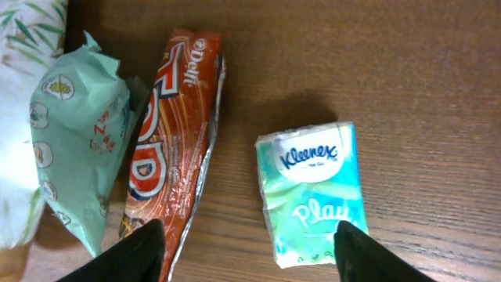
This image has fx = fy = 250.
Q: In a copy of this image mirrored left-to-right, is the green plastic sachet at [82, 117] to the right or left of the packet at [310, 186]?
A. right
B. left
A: A
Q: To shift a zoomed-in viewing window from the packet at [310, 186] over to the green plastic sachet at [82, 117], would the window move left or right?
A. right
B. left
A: B
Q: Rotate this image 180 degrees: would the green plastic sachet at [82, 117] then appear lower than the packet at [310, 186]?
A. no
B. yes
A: B
